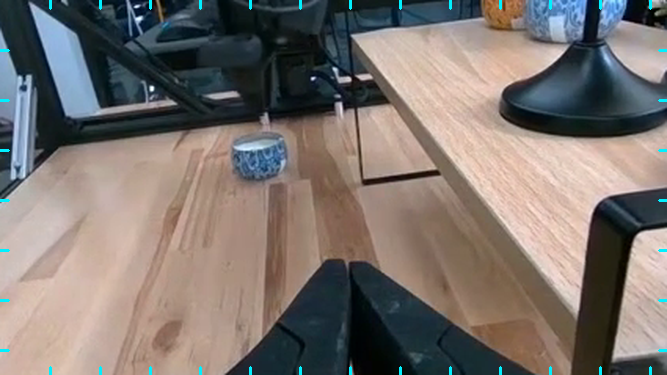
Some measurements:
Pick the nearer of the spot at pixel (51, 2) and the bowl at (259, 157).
bowl at (259, 157)
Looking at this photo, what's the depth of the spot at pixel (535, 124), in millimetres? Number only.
216
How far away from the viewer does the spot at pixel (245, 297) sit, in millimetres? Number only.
370
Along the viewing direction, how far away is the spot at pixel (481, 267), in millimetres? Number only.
378
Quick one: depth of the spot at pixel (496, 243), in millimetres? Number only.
162
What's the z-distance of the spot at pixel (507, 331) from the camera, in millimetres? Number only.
317
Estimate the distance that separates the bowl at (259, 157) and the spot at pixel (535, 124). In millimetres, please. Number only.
363
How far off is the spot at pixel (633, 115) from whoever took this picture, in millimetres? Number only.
201
